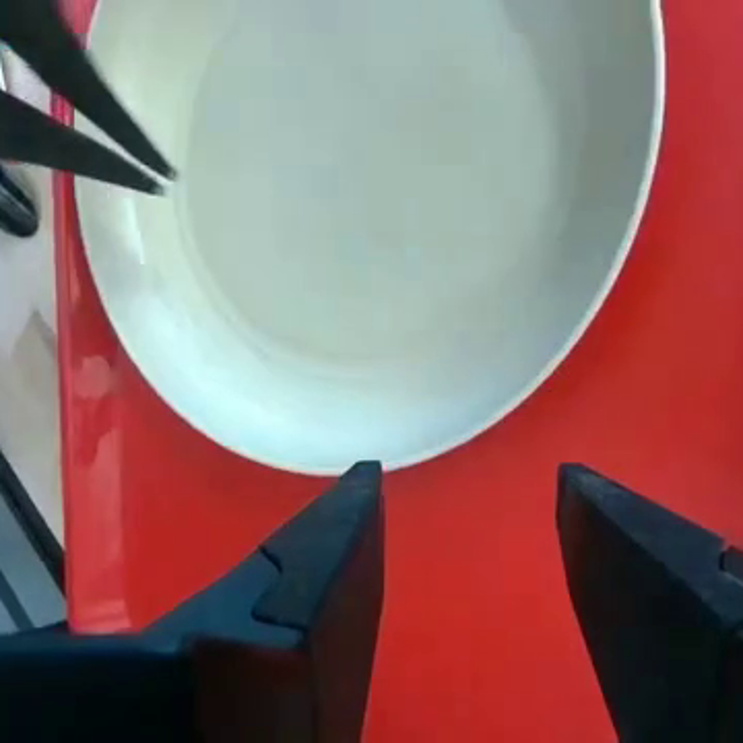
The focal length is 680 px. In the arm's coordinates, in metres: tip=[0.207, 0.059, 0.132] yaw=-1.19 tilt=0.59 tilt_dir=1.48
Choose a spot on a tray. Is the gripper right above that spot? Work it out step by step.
Tray: pixel (719, 395)
Going straight down, the gripper lands at: (660, 390)
Error right in the picture ≈ 0.019 m
Error up in the picture ≈ 0.000 m
Picture right, in the arm's axes = (cos(yaw), sin(yaw)) = (cos(-1.19), sin(-1.19)) = (0.372, -0.928)
Picture up, in the arm's axes = (-sin(yaw), cos(yaw)) = (0.928, 0.372)
Move = error right · picture right + error up · picture up = 0.019 · (0.372, -0.928) + 0.000 · (0.928, 0.372) = (0.007, -0.018) m
Target = tip + move = (0.207, 0.059) + (0.007, -0.018) = (0.214, 0.041) m
Length of the move = √(0.007² + (-0.018)²) = 0.019 m
Lined up (within 0.02 m)? 0.019 < 0.02, so yes
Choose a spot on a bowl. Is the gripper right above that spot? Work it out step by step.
Bowl: pixel (356, 281)
Going straight down, the gripper lands at: (660, 390)
Error right in the picture ≈ -0.118 m
Error up in the picture ≈ 0.038 m
Picture right, in the arm's axes = (cos(yaw), sin(yaw)) = (cos(-1.19), sin(-1.19)) = (0.372, -0.928)
Picture up, in the arm's axes = (-sin(yaw), cos(yaw)) = (0.928, 0.372)
Move = error right · picture right + error up · picture up = -0.118 · (0.372, -0.928) + 0.038 · (0.928, 0.372) = (-0.009, 0.124) m
Target = tip + move = (0.207, 0.059) + (-0.009, 0.124) = (0.198, 0.183) m
Length of the move = √((-0.009)² + 0.124²) = 0.124 m
Lined up (within 0.02 m)? 0.124 ≥ 0.02, so no
